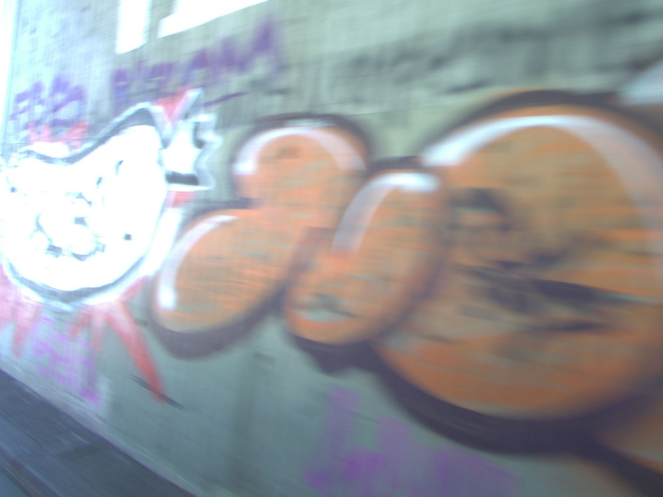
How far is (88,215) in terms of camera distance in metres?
3.16

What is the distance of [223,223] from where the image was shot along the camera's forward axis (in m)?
2.31

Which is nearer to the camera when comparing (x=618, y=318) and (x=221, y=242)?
(x=618, y=318)

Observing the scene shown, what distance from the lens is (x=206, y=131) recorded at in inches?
95.8

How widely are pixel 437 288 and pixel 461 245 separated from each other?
0.21 m

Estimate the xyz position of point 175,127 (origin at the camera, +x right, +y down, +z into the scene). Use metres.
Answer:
(-0.95, -0.71, 2.59)

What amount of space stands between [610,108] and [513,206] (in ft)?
1.42

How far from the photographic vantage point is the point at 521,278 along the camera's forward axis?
56.3 inches

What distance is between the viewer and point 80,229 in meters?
3.21

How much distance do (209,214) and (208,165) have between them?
0.93 feet

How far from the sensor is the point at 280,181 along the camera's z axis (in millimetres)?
2078

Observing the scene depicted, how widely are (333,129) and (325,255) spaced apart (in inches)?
22.2

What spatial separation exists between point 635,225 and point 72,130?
149 inches

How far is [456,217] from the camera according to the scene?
1441 millimetres

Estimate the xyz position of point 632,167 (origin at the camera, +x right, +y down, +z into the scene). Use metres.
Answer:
(0.88, -0.23, 1.15)

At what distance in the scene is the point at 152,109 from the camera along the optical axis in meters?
2.75

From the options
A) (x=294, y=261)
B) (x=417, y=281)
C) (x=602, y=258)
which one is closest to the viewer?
(x=602, y=258)

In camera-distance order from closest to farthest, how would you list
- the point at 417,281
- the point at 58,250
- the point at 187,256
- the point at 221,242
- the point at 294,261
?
1. the point at 417,281
2. the point at 294,261
3. the point at 221,242
4. the point at 187,256
5. the point at 58,250

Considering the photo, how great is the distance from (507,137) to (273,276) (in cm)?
123

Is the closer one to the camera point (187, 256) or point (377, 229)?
point (377, 229)

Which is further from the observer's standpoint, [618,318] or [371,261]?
[371,261]

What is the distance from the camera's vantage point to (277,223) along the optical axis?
6.80 feet

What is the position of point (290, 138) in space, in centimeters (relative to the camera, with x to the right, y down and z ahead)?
(-20, -53, 207)
